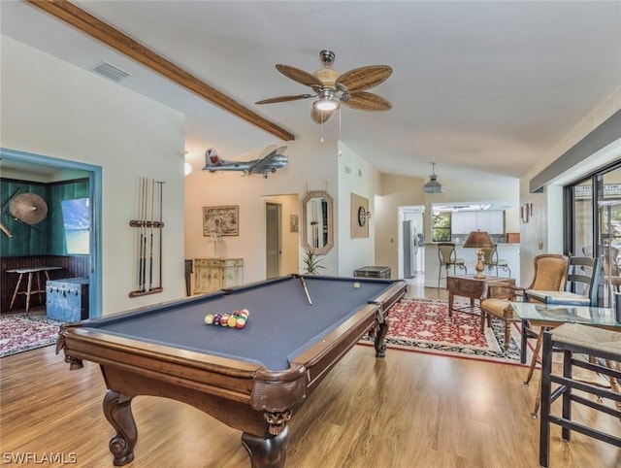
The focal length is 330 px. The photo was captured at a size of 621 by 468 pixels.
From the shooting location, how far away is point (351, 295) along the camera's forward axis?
2779mm

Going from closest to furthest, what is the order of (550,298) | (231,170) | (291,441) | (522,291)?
(291,441), (550,298), (522,291), (231,170)

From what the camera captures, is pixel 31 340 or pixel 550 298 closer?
pixel 550 298

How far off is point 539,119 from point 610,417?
2.67 meters

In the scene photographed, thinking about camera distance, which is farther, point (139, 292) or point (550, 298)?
point (139, 292)

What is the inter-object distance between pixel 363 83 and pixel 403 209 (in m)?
7.24

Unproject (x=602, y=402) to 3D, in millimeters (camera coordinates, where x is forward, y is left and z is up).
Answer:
(2387, -2129, -1229)

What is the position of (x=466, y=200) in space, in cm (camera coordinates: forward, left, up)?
(770, -367, 79)

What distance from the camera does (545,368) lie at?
1.84 meters

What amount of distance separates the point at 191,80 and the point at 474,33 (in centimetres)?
303

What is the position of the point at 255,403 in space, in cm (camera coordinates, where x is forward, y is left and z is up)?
(111, 19, -58)

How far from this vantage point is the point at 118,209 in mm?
3936

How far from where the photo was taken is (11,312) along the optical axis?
5.39m

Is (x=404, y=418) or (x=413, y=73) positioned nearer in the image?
(x=404, y=418)

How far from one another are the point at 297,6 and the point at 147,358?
2339mm

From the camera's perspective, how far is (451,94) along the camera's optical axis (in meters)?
3.12

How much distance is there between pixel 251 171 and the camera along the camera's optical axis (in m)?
5.46

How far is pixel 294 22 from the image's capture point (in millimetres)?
2459

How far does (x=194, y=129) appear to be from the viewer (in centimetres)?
535

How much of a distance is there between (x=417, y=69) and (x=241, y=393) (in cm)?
281

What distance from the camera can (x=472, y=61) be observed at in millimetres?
2500

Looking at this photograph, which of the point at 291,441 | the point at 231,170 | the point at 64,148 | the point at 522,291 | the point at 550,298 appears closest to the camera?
the point at 291,441

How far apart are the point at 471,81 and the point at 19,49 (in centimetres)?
405
